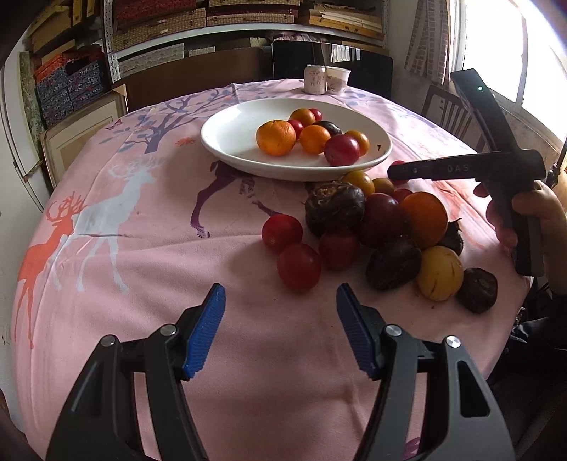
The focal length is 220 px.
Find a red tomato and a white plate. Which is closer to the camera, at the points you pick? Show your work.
Red tomato: at (282, 231), depth: about 15.2 cm
White plate: at (229, 133), depth: about 28.7 cm
Depths: 15.2 < 28.7
Closer: red tomato
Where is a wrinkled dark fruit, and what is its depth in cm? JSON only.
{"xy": [394, 265], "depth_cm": 12.3}
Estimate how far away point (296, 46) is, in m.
2.018
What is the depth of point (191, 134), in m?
0.321
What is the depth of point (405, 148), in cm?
30.2
